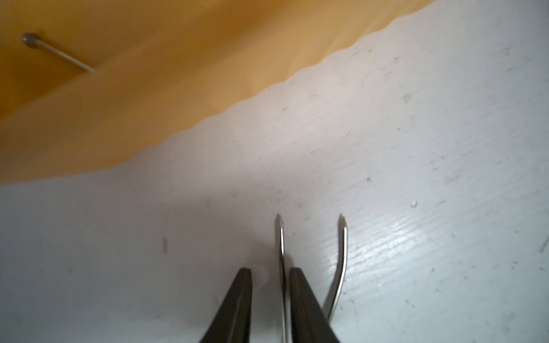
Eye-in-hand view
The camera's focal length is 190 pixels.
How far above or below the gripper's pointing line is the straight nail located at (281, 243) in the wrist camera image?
Moving 20 mm up aligns it.
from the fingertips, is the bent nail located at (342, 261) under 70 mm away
yes
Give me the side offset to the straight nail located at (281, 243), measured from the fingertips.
Close to 4 mm right.
